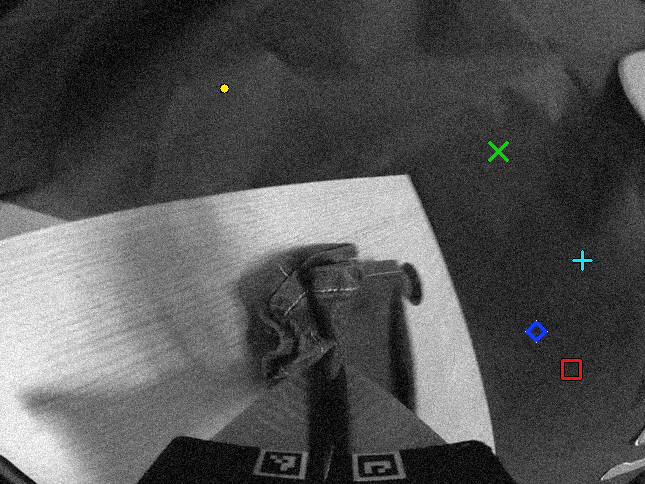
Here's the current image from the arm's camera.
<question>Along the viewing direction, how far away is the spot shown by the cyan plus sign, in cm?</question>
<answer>33 cm</answer>
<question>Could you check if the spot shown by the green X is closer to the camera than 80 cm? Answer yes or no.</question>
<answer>yes</answer>
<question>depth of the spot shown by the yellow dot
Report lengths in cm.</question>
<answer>45 cm</answer>
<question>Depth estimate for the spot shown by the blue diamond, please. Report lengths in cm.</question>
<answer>41 cm</answer>
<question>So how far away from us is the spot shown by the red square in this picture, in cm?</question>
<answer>36 cm</answer>
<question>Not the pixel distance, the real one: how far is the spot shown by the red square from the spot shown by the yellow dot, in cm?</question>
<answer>87 cm</answer>
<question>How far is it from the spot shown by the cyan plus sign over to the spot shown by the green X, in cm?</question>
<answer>24 cm</answer>
